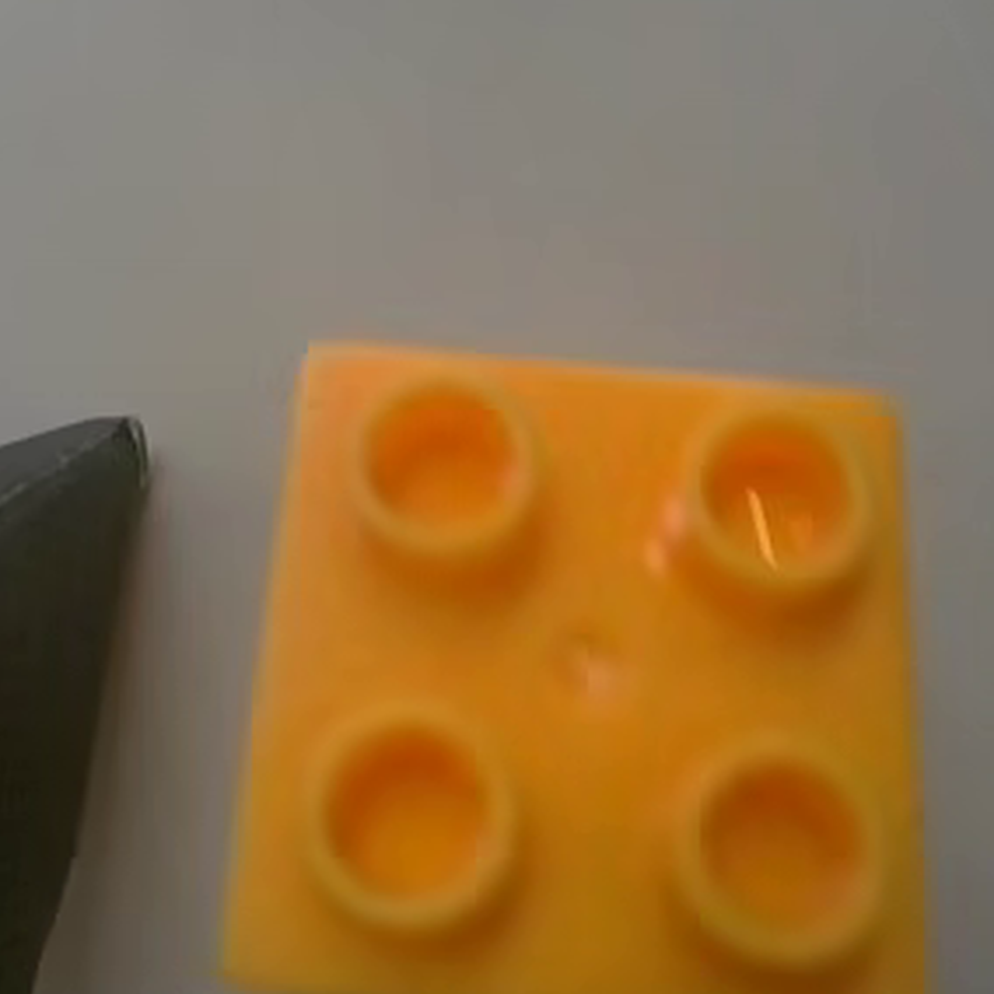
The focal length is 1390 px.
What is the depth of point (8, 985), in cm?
7.4
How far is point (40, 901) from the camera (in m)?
0.079
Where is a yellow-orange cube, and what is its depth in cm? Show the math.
Location: (579, 694)
Opposite edges: (258, 668), (910, 730)
Apparent size = √((910 − 258)² + (730 − 668)²) = 655 px
Physical size ≈ 3.4 cm
Depth = focal length × physical size ÷ apparent size = 1390 × 3.4 ÷ 655 = 7.2 cm
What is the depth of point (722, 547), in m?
0.073
